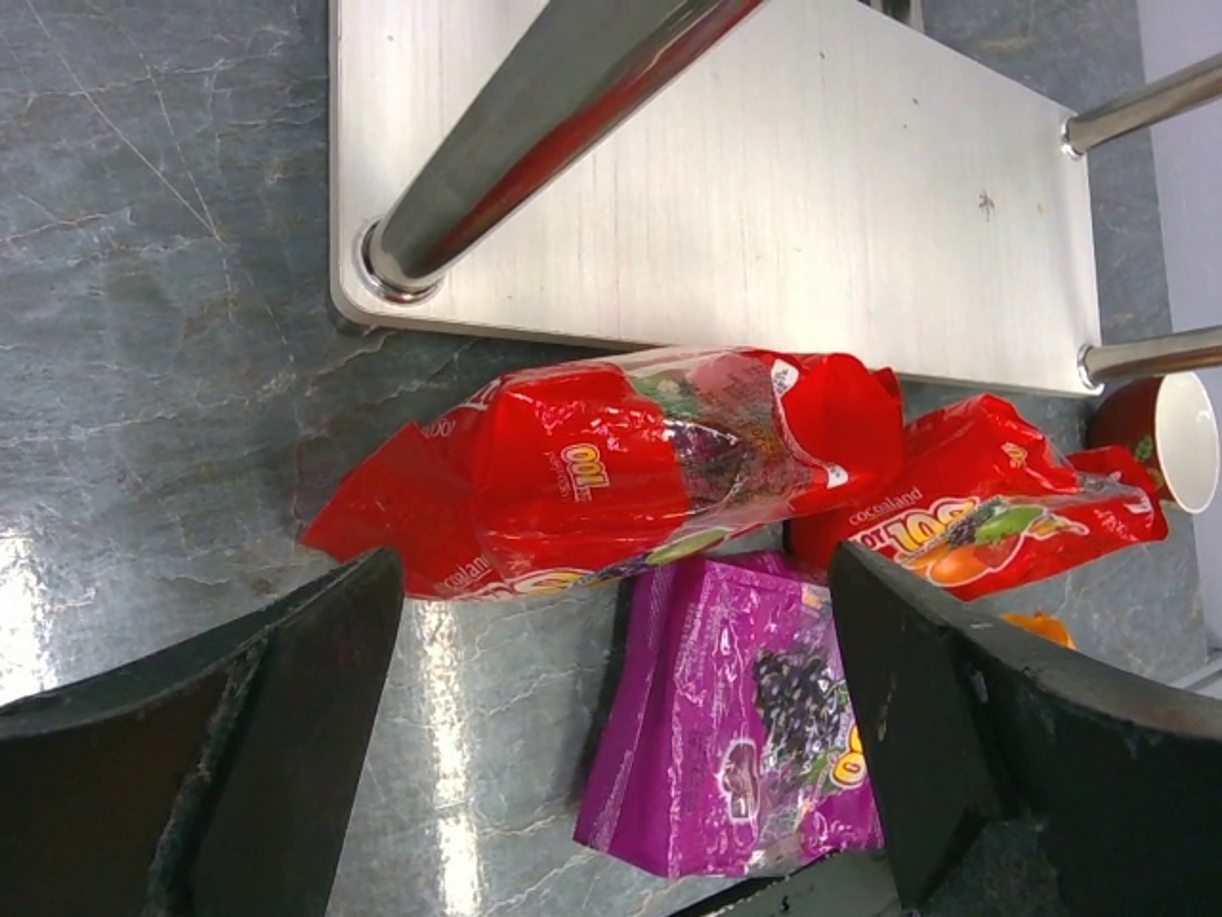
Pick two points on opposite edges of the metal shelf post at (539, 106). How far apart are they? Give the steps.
True size ≈ 2.4 cm
Edge pixels: (502, 63), (581, 156)
Apparent size = √((581 − 502)² + (156 − 63)²) = 122 px
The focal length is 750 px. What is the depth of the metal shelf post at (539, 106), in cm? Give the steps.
Distance from the camera = focal length × true size / apparent size = 750 × 2.4 / 122 = 14.8 cm
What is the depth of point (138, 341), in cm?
26.2
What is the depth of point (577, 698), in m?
0.346
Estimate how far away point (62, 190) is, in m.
0.253
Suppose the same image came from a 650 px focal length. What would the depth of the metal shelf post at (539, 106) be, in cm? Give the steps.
Distance from the camera = focal length × true size / apparent size = 650 × 2.4 / 122 = 12.8 cm
